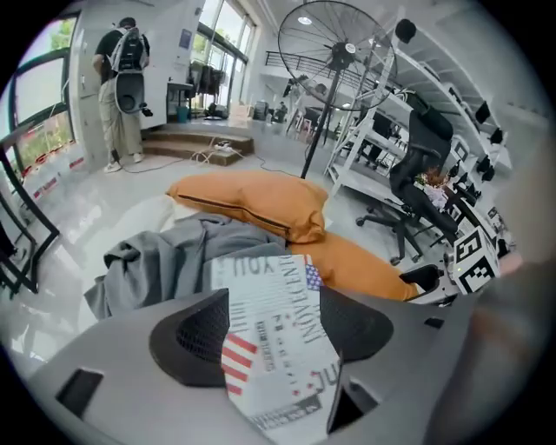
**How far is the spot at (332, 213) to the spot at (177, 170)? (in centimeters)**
~141.0 cm

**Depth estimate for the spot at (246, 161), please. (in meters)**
~1.420 m

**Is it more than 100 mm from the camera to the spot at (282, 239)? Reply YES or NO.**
YES

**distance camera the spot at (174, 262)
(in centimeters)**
~17.2 cm

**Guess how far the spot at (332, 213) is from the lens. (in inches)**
~39.4 in

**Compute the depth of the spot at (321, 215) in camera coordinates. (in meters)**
~0.276 m

